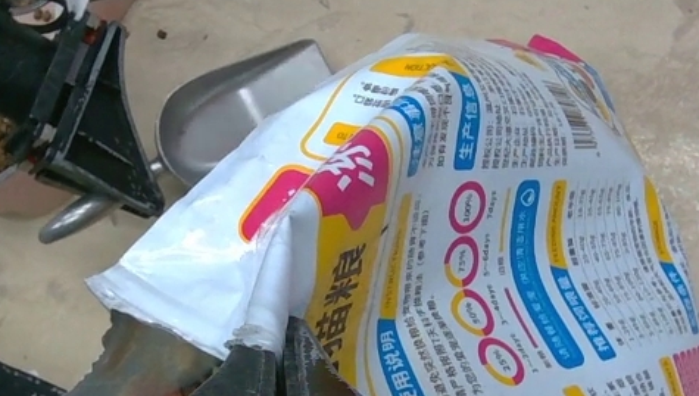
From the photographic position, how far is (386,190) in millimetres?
197

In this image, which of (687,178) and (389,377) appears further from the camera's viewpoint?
(687,178)

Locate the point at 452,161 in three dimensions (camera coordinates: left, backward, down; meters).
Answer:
(-0.034, -0.224, -0.012)

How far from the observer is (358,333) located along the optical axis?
0.192 metres

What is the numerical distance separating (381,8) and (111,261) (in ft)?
0.941

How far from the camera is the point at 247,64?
49.2cm

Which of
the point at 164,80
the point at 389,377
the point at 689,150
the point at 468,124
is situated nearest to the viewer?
the point at 389,377

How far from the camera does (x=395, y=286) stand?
0.675 ft

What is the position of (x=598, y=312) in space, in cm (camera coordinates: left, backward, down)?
(-10.1, -26.8, 4.7)

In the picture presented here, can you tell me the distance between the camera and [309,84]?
483 mm

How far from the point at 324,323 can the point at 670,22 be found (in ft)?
1.194

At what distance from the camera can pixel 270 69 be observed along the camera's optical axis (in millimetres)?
490

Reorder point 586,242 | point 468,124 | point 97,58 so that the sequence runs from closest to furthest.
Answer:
point 468,124, point 586,242, point 97,58

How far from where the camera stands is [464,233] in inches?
9.04

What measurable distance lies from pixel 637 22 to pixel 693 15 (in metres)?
0.032

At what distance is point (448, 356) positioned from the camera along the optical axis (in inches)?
8.40

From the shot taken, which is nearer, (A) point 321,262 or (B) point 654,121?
(A) point 321,262

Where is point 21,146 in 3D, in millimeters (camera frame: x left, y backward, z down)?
(195, -364, -31)

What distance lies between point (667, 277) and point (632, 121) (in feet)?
0.455

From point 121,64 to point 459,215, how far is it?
0.267m

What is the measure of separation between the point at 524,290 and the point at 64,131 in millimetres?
271

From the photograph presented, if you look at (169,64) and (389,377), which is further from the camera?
(169,64)

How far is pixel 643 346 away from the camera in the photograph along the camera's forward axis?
0.275 metres
